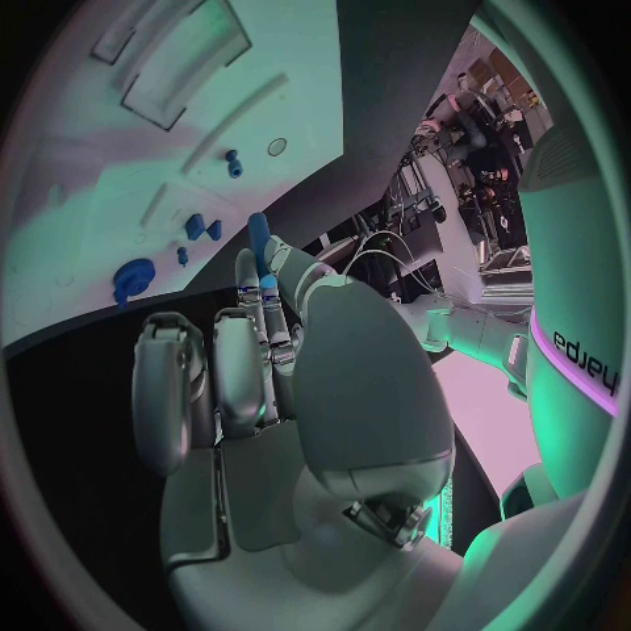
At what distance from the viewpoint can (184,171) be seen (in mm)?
116

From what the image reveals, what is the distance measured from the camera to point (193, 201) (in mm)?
151

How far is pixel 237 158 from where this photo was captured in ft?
0.46

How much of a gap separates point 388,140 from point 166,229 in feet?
1.19

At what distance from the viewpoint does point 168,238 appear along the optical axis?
171 millimetres

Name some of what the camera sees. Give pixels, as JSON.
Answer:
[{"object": "small blue peg", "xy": [260, 241]}]

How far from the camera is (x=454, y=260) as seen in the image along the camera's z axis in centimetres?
254.1

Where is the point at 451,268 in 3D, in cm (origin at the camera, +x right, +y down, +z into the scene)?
(258.1, -67.6, 258.4)

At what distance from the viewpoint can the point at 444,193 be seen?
7.463ft

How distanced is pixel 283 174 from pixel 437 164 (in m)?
3.53

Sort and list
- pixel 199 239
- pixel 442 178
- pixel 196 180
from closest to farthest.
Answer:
pixel 196 180 → pixel 199 239 → pixel 442 178

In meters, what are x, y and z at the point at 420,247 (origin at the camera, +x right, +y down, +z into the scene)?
(0.936, -0.460, 1.301)

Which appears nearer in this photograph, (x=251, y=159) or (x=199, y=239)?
(x=251, y=159)

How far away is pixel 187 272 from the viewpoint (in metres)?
0.28

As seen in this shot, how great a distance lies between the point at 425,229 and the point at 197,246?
1603mm

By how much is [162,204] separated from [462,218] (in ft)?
12.52

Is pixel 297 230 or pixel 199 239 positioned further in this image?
pixel 297 230

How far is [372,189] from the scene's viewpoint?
45.4 cm
